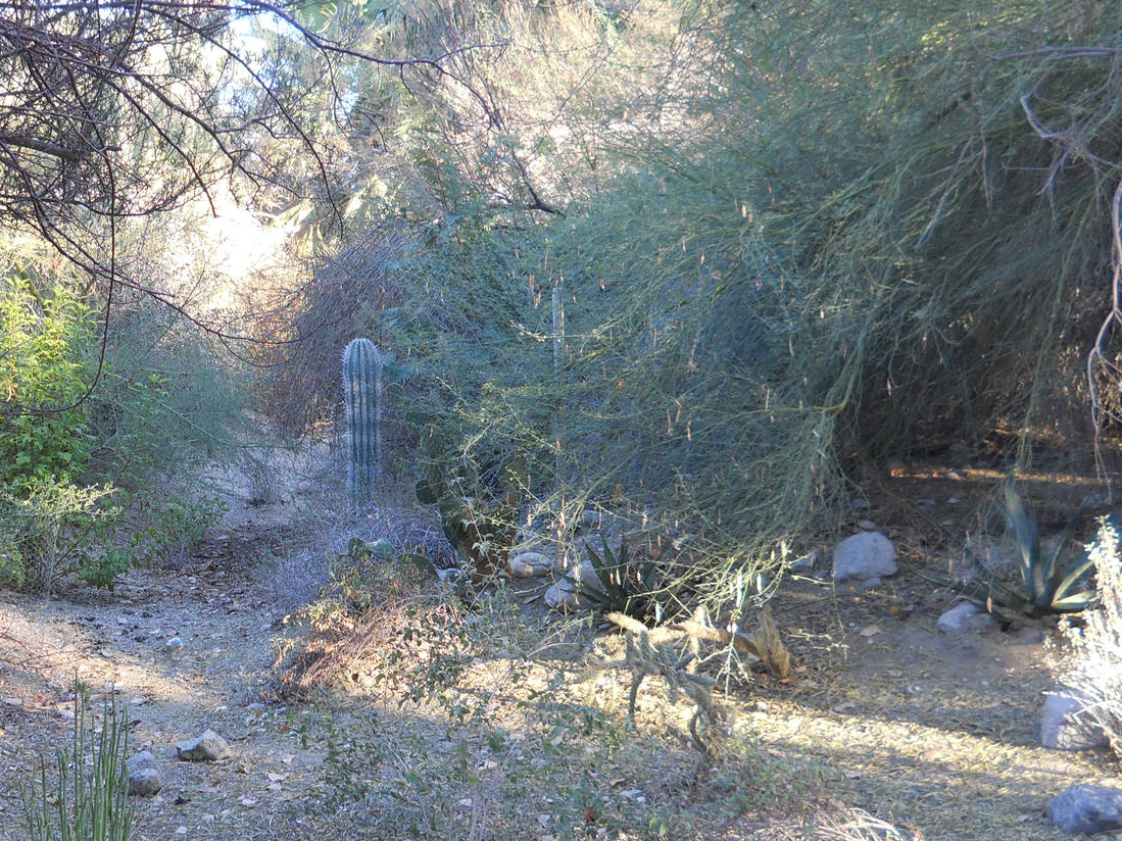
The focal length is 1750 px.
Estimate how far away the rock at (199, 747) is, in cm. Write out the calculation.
Endpoints: (177, 753), (226, 742)
True span ≈ 20.4 cm
Span in pixels = sqrt((226 - 177)^2 + (753 - 742)^2) = 50 px
Distance = focal length * true span / span in pixels = 1750 * 20.4 / 50 = 714.0 cm
